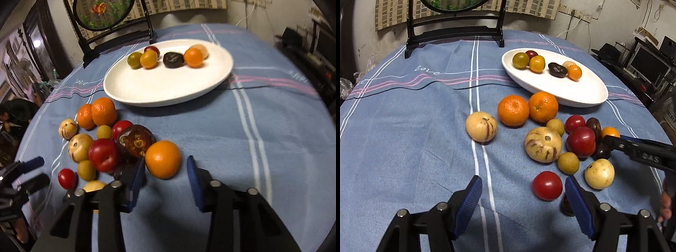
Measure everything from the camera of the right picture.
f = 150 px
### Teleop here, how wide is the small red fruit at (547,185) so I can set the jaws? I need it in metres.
0.031 metres

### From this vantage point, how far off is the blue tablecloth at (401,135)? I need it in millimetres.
158 millimetres

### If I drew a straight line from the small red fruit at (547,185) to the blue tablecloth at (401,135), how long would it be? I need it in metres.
0.202 metres

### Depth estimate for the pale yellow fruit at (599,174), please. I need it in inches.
6.0 inches

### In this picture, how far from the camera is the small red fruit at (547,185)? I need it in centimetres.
13.9 centimetres

